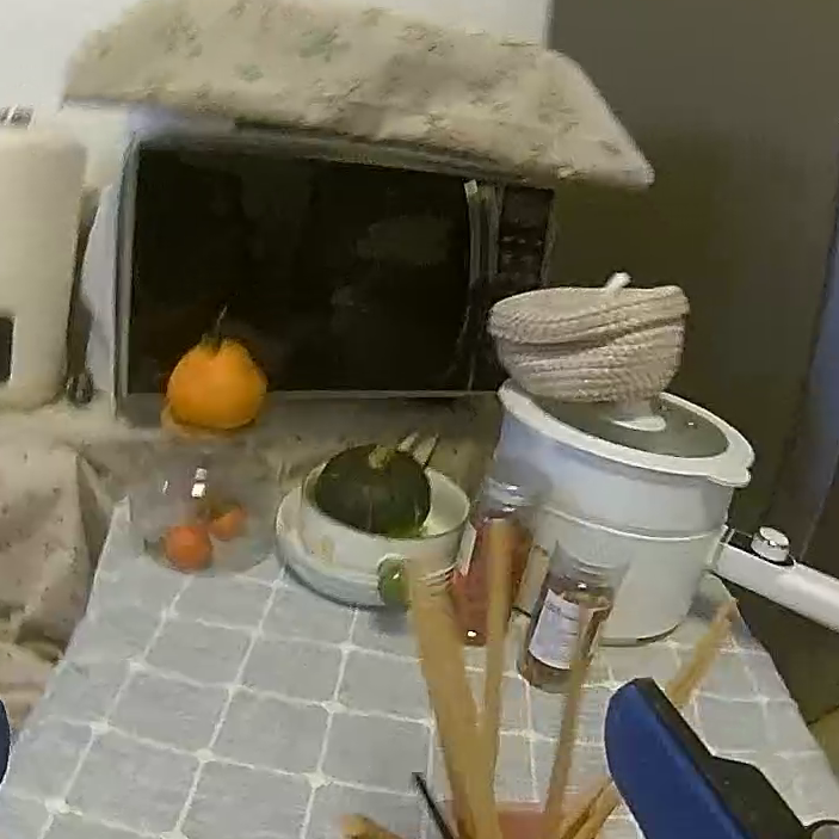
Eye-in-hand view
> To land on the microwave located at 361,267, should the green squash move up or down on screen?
up
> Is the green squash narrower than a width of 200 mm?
Yes
